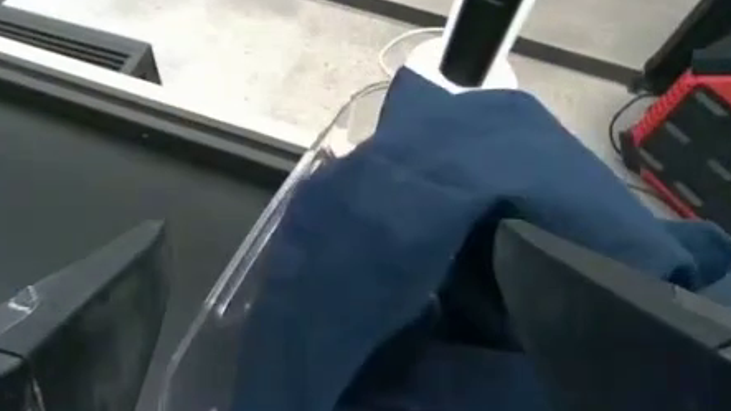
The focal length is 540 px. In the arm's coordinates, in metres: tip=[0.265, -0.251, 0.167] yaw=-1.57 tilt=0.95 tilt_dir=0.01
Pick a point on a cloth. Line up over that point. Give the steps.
Cloth: at (372, 314)
Going straight down, the gripper lands at: (333, 324)
Offset right in the image ≈ 0.010 m
Offset up in the image ≈ 0.001 m
Image right, in the arm's axes = (cos(yaw), sin(yaw)) = (cos(-1.57), sin(-1.57)) = (0.001, -1.000)
Image up, in the arm's axes = (-sin(yaw), cos(yaw)) = (1.000, 0.001)
Move = offset right · image right + offset up · image up = 0.010 · (0.001, -1.000) + 0.001 · (1.000, 0.001) = (0.001, -0.010) m
Target = tip + move = (0.265, -0.251) + (0.001, -0.010) = (0.266, -0.261) m
Length of the move = √(0.001² + (-0.010)²) = 0.010 m
Lined up already (within 0.02 m)? 0.010 < 0.02, so yes
